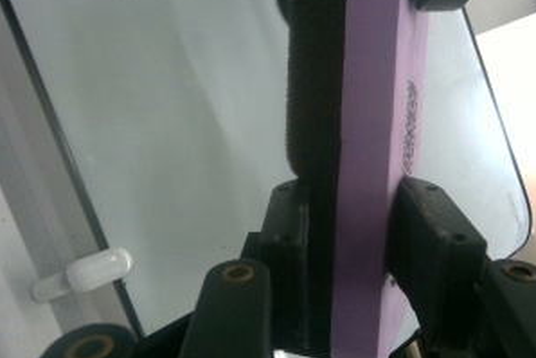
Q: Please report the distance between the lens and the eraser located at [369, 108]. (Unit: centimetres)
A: 8.7 centimetres.
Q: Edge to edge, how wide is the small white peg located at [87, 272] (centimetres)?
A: 1.3 centimetres.
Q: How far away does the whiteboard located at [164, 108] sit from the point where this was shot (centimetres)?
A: 17.9 centimetres.
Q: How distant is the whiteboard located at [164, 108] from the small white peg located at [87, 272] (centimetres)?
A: 7.7 centimetres.
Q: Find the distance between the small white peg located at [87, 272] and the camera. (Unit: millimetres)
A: 148 millimetres.
